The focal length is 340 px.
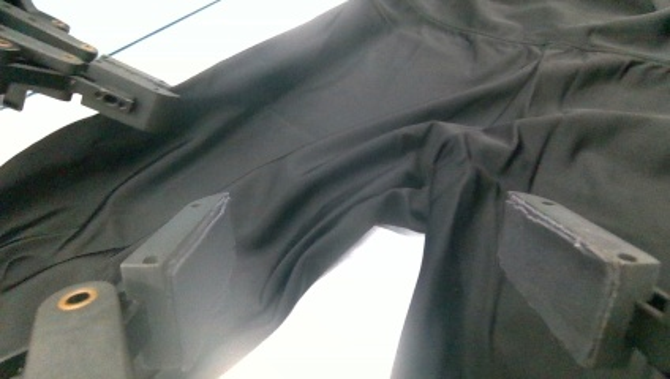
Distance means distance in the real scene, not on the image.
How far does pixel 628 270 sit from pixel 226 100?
217mm

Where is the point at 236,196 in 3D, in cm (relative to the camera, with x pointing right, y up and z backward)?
(-5.2, -0.4, -18.3)

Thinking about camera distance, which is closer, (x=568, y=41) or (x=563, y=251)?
(x=563, y=251)

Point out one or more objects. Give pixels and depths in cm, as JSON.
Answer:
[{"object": "shorts", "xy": [395, 103], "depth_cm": 21.8}]

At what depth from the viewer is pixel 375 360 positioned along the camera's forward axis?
128 millimetres

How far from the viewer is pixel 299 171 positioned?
0.18 meters

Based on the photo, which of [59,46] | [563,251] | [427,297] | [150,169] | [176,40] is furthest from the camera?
[176,40]

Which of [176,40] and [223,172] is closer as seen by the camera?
[223,172]

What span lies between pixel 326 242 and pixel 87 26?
0.36 meters

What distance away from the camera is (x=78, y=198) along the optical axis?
0.20 m

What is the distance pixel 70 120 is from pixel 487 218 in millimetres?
284

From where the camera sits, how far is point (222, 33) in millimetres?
303

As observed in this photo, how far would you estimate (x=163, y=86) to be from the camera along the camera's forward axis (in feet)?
0.58

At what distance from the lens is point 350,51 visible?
0.26 m

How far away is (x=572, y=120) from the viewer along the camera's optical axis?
0.17 metres

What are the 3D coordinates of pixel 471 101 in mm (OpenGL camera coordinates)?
(79, 50, -197)

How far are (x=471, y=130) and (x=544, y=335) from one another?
0.10 metres

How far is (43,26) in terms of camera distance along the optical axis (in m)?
0.17
